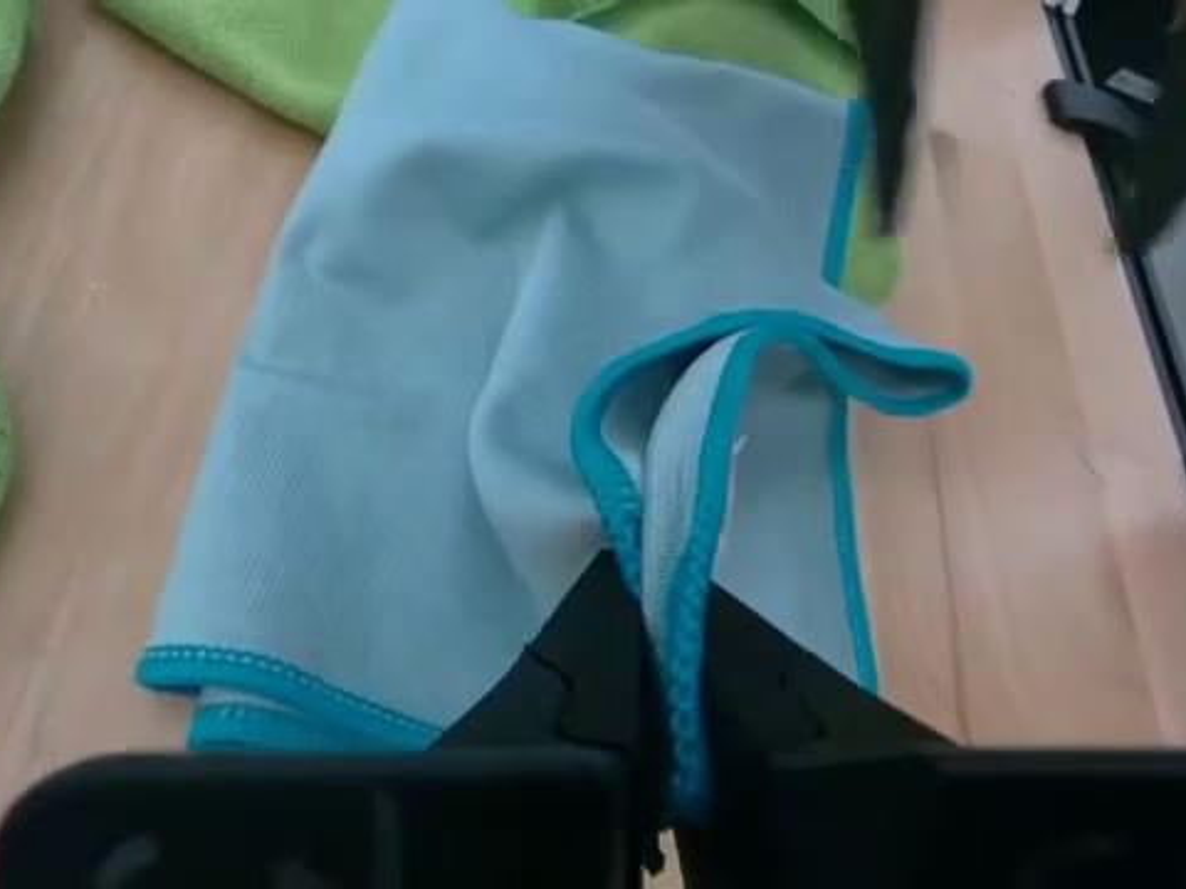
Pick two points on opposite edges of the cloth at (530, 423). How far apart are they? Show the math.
Real size ≈ 16.1 cm
Edges: (246, 333), (851, 525)
Apparent size = √((851 − 246)² + (525 − 333)²) = 635 px
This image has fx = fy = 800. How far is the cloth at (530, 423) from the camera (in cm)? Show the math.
Distance from the camera = focal length × real size ÷ apparent size = 800 × 16.1 ÷ 635 = 20.3 cm
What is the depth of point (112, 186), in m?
0.19
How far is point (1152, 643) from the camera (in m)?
0.24
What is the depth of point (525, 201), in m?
0.20
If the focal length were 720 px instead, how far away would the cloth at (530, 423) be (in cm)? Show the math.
Distance from the camera = focal length × real size ÷ apparent size = 720 × 16.1 ÷ 635 = 18.3 cm
